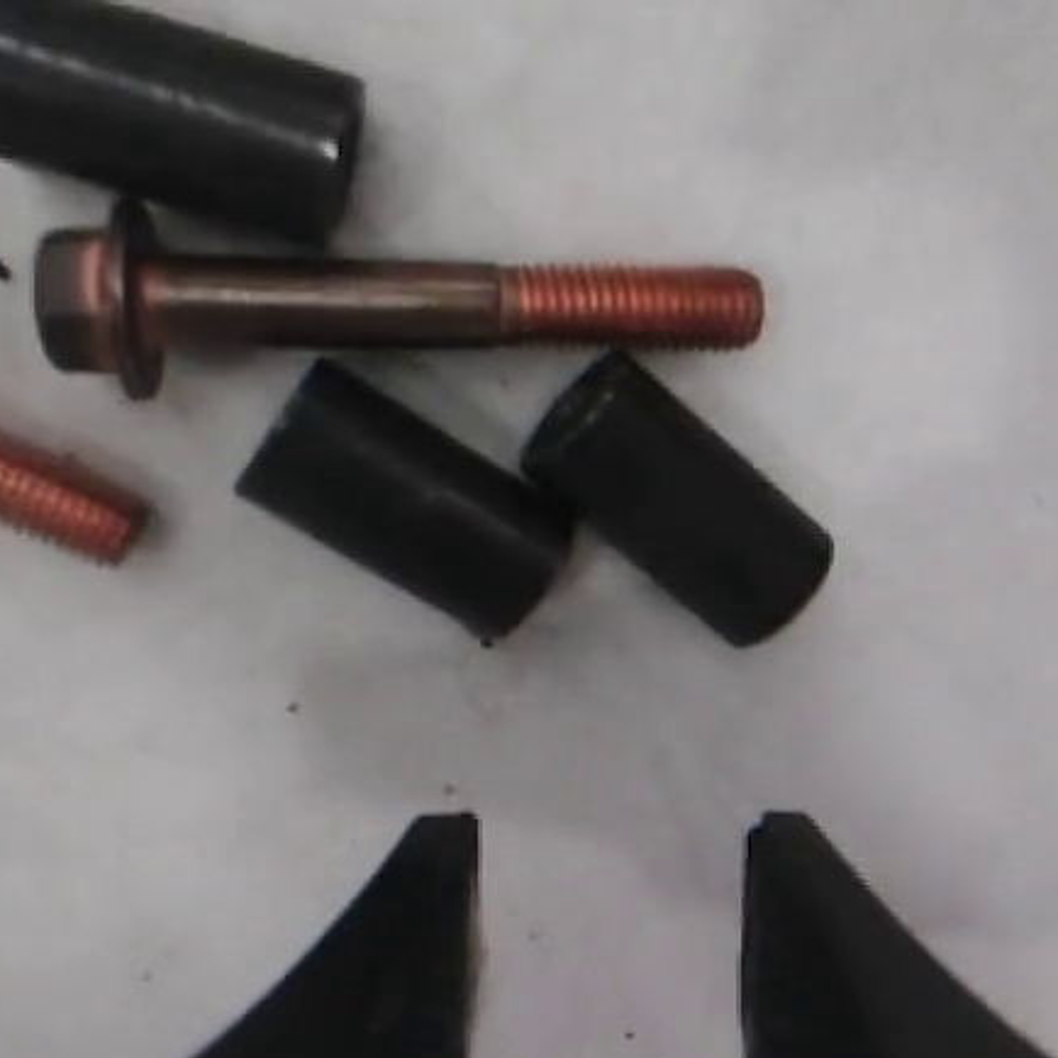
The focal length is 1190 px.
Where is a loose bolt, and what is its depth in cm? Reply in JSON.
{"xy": [393, 296], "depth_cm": 12.7}
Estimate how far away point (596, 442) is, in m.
0.13
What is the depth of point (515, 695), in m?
0.16
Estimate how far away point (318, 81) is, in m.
0.12
